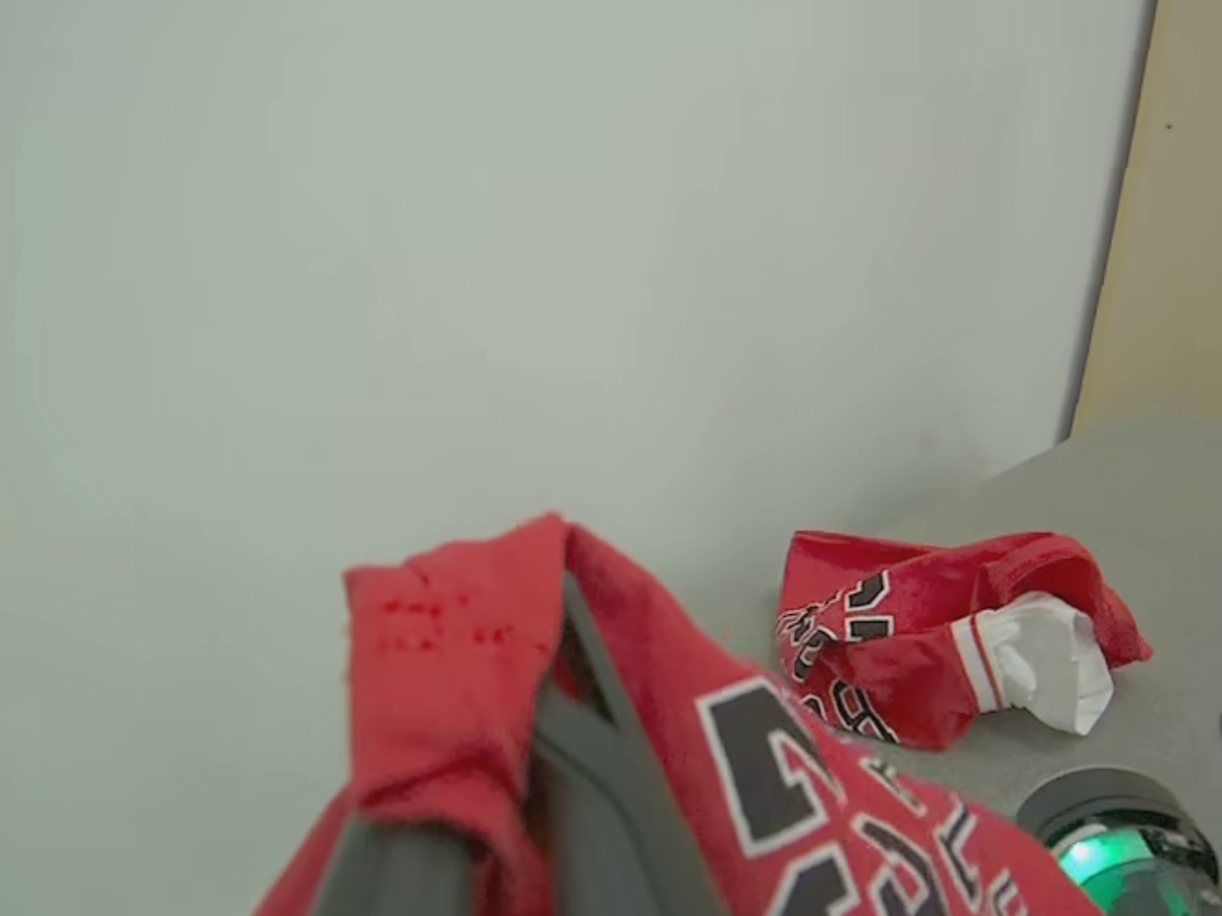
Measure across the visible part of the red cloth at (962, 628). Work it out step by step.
Real size ≈ 11.0 cm
Edge pixels: (962, 731), (963, 546)
Apparent size = √((963 - 962)² + (731 - 546)²) = 185 px
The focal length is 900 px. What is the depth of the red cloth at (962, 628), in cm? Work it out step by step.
Distance from the camera = focal length × real size / apparent size = 900 × 11.0 / 185 = 53.5 cm
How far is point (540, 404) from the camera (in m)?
0.829
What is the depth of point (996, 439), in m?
1.451
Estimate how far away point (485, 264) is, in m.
0.749
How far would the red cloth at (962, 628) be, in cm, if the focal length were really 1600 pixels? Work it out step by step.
Distance from the camera = focal length × real size / apparent size = 1600 × 11.0 / 185 = 95.1 cm
